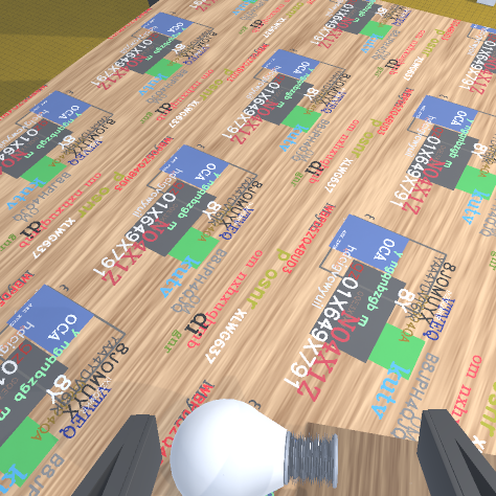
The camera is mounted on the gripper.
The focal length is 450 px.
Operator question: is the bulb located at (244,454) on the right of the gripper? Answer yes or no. No.
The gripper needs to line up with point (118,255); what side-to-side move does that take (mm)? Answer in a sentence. The lateral shift required before the jaws line up with point (118,255) is 125 millimetres to the left.
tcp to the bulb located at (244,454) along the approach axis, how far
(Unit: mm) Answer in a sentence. The forward offset of the bulb located at (244,454) from the gripper's fingertips along the gripper's pointing direction is 64 millimetres.
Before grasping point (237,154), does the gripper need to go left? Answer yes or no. Yes.
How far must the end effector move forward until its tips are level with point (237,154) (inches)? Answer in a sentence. Point (237,154) lies ahead of the gripper tips, along the gripper axis, by 11.8 inches.
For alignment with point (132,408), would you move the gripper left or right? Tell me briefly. Relative to the gripper, point (132,408) is on the left.
